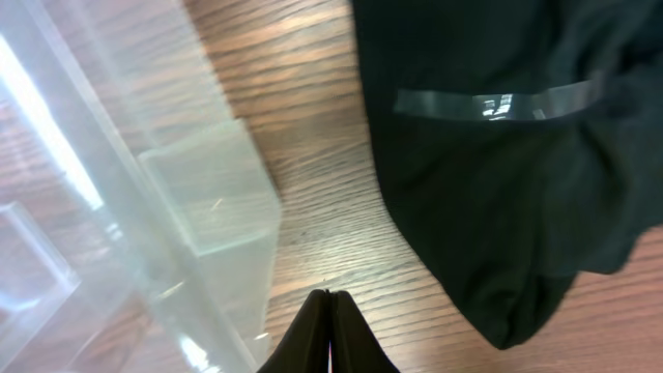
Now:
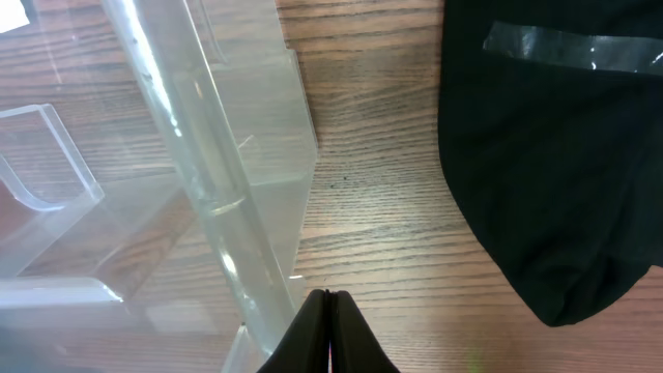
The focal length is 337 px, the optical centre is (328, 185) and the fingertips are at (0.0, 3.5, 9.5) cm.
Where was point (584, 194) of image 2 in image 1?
[503, 224]
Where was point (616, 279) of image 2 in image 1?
[547, 295]
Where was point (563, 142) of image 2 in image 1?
[476, 182]
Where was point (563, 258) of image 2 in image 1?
[497, 285]
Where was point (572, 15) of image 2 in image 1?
[457, 80]
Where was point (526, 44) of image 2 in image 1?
[428, 105]
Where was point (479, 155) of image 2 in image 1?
[413, 200]
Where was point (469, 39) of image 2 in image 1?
[383, 104]
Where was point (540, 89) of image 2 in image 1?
[448, 140]
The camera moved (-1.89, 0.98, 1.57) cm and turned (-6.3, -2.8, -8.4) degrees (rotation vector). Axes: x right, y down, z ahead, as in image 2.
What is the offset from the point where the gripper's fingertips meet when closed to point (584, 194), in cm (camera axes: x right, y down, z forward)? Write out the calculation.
Match in image 1: (503, 224)
Lens distortion: small
With the camera's turn undone = (503, 224) rotated by (6.3, 2.8, 8.4) degrees = (517, 214)
Parallax in x = 517 - 584 = -67 px
Pixels from centre = 517 - 328 = 189 px
Depth = (focal length × move right - pixels from centre × move ahead) / parallax = (337 × (-1.89) - 189 × 1.57) / (-67) = (-636.93 - 296.73) / (-67) = -933.66 / (-67) = 13.9 cm
Right of the camera = (x - centre x) × depth / focal length = (584 - 328) × 13.9 / 337 = 10.6 cm
Down from the camera = (y - centre y) × depth / focal length = (194 - 185) × 13.9 / 337 = 0.4 cm
Offset = (right, down, depth) - fingertips = (10.6, 0.4, 13.9) - (0.0, 3.5, 9.5) = (10.6, -3.1, 4.4) cm
Is that point where the fingertips would close? no
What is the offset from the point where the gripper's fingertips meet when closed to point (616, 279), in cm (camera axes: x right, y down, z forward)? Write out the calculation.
Match in image 1: (547, 295)
Lens distortion: small
With the camera's turn undone = (547, 295) rotated by (6.3, 2.8, 8.4) degrees = (547, 290)
Parallax in x = 547 - 616 = -69 px
Pixels from centre = 547 - 328 = 219 px
Depth = (focal length × move right - pixels from centre × move ahead) / parallax = (337 × (-1.89) - 219 × 1.57) / (-69) = (-636.93 - 343.83) / (-69) = -980.76 / (-69) = 14.2 cm
Right of the camera ≈ 12.3 cm
Down from the camera ≈ 4.0 cm
Offset = (right, down, depth) - fingertips = (12.3, 4.0, 14.2) - (0.0, 3.5, 9.5) = (12.3, 0.5, 4.7) cm
Is that point where the fingertips would close? no
